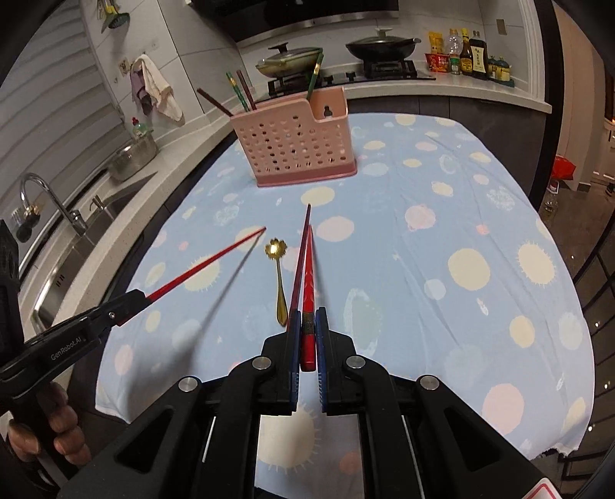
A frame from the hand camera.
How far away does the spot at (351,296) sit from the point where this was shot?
236 mm

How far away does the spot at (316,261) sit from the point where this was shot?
277 mm

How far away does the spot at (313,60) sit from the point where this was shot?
773 mm

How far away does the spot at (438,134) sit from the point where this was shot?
426 mm

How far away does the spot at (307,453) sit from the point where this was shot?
145 mm

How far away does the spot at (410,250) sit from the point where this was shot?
253 mm

